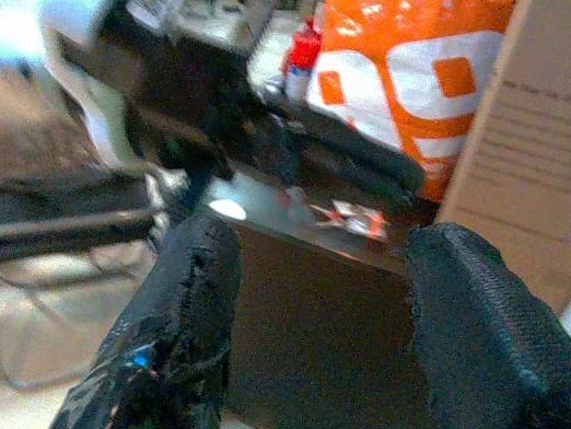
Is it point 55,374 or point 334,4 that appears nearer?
point 334,4

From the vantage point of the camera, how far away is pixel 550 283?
0.52m

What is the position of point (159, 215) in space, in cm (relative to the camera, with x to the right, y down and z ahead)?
(-26.2, 0.0, 92.0)

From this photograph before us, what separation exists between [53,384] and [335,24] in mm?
961

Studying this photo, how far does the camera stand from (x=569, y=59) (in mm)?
415

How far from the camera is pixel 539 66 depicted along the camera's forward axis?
1.403 ft

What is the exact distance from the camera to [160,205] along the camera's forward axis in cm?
96.3

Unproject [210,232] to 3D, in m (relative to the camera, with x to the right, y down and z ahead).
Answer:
(-0.015, 0.003, 0.088)

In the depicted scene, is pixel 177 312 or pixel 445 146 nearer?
pixel 177 312

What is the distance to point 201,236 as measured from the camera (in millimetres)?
85

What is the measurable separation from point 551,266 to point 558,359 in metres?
0.52

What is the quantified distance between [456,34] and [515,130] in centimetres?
23.3

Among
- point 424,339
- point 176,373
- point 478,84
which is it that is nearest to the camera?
point 176,373

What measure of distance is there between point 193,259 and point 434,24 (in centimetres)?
66.2

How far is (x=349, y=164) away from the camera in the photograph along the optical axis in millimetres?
173

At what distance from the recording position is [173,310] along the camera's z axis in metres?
0.07

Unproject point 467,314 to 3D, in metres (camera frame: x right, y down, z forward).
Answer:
(0.030, 0.016, 0.072)

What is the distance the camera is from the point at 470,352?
0.227 ft

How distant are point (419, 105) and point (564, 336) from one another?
66.0 cm

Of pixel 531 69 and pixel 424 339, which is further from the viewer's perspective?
pixel 531 69

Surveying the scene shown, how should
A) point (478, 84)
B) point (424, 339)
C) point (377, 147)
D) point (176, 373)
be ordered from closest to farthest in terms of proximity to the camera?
1. point (176, 373)
2. point (424, 339)
3. point (377, 147)
4. point (478, 84)

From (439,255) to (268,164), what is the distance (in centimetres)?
9.9

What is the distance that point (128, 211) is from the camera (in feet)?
2.98
